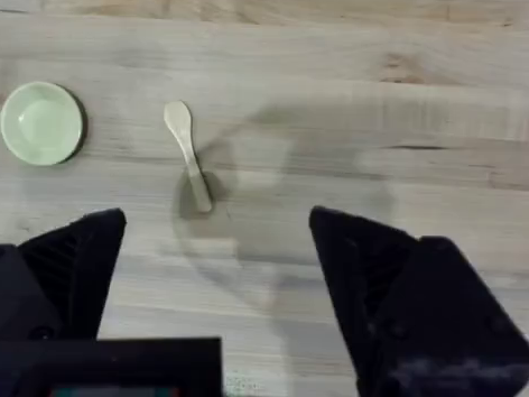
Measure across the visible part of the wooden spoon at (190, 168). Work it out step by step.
Physical size: about 10.9 cm
Endpoints: (173, 101), (201, 211)
Size in the image = sqrt((201 - 173)^2 + (211 - 101)^2) = 114 px
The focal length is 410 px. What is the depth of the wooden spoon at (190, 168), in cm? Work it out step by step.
Depth = focal length * physical size / size in the image = 410 * 10.9 / 114 = 39.2 cm
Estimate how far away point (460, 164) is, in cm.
38.5
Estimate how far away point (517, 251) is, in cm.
39.2
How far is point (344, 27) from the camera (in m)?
0.38
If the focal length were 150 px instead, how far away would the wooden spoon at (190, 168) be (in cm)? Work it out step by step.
Depth = focal length * physical size / size in the image = 150 * 10.9 / 114 = 14.3 cm
